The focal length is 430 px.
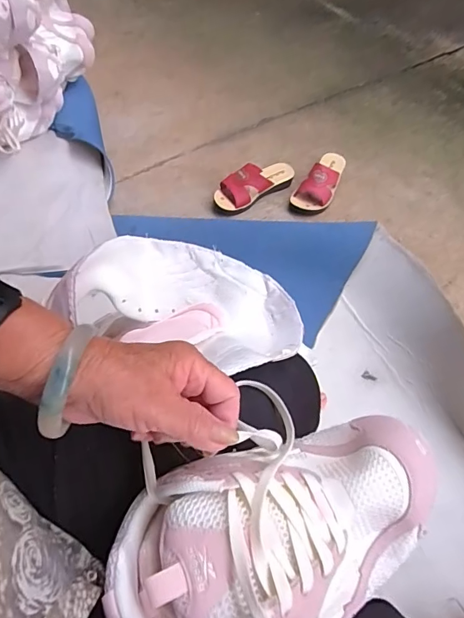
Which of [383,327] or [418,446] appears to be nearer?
[418,446]

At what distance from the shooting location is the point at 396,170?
3.729ft

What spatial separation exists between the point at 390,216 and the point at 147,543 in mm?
929

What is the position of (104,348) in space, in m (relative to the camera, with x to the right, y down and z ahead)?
(-0.073, 0.021, 0.252)

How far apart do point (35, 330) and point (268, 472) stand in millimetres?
174

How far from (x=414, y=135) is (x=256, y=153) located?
1.540 feet

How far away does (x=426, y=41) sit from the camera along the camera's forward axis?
58.02 inches

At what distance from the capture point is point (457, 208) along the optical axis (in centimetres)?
107.1

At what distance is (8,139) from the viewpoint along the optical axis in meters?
1.021

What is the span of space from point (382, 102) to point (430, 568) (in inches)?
46.58

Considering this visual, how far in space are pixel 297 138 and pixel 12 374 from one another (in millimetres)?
1093

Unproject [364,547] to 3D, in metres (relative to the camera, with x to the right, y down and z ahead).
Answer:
(0.087, 0.155, 0.310)

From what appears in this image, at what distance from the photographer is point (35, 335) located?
0.802 ft

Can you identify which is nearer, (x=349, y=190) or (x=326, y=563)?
(x=326, y=563)

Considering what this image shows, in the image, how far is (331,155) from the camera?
3.539ft

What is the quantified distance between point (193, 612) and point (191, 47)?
5.195 feet

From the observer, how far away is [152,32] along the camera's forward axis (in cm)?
142.4

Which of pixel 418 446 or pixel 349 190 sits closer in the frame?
pixel 418 446

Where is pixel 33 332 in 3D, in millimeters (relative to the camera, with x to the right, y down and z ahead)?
(-112, 12, 245)

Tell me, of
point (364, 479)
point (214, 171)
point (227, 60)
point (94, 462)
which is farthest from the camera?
point (227, 60)

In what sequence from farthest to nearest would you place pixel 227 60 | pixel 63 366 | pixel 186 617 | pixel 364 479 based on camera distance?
pixel 227 60 > pixel 364 479 > pixel 186 617 > pixel 63 366

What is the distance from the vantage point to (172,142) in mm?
1093

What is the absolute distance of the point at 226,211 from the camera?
0.991 meters
